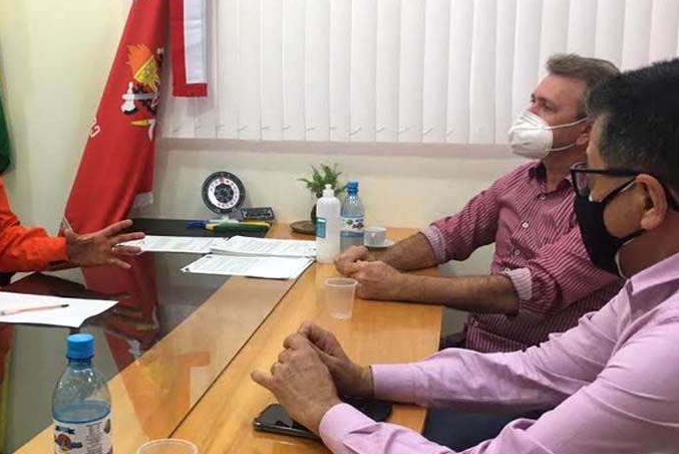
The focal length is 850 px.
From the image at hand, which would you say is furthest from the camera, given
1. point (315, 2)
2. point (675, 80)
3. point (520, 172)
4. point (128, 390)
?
point (315, 2)

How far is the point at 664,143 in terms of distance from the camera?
110cm

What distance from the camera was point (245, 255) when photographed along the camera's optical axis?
2.42 metres

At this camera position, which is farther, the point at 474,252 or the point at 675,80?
the point at 474,252

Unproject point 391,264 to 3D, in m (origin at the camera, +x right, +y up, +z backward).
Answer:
(0.14, -0.10, -2.35)

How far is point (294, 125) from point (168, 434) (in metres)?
1.78

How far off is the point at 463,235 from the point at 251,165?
885 millimetres

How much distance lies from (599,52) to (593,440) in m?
1.96

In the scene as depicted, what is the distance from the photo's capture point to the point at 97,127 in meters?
2.82

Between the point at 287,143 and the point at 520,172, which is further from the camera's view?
the point at 287,143

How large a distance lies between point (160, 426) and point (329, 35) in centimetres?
182

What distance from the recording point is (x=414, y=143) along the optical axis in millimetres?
2849

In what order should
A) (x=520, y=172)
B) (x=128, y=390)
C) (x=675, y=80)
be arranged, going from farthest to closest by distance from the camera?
1. (x=520, y=172)
2. (x=128, y=390)
3. (x=675, y=80)

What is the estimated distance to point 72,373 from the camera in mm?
1058

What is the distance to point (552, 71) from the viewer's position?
2.27 metres

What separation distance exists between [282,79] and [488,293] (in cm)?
121

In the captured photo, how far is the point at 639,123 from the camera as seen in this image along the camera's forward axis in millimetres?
1125

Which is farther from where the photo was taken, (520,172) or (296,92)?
(296,92)

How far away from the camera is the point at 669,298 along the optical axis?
108 centimetres

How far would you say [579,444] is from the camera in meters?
0.99

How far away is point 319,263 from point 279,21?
0.92m

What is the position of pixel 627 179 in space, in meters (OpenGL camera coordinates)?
(0.38, 0.06, -1.15)

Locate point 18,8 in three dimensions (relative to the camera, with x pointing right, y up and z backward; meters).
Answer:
(-1.13, 0.77, -2.98)
